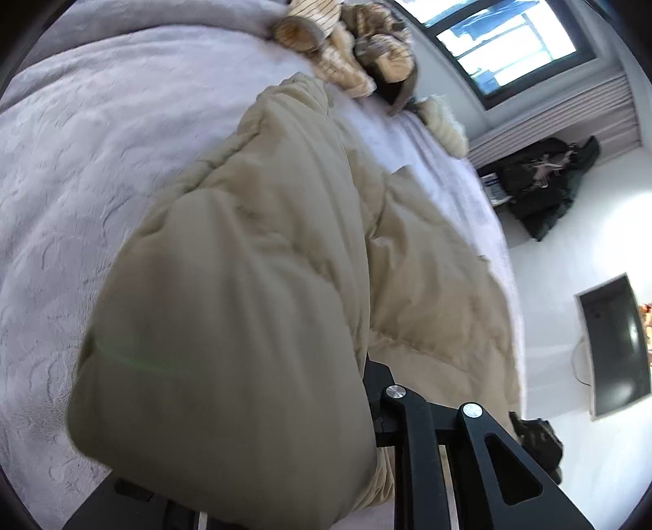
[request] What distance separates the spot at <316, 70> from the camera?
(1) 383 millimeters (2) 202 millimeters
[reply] (1) 383 millimeters
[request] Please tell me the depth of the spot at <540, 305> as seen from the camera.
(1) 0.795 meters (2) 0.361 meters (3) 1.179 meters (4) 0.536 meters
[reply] (3) 1.179 meters
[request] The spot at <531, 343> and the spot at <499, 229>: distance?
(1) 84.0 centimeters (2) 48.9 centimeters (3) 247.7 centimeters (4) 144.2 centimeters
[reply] (1) 84.0 centimeters
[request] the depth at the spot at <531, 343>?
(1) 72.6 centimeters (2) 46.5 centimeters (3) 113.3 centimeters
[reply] (3) 113.3 centimeters
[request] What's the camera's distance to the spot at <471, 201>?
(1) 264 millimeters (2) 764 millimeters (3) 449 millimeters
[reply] (2) 764 millimeters
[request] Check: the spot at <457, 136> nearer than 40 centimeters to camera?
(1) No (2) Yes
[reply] (1) No
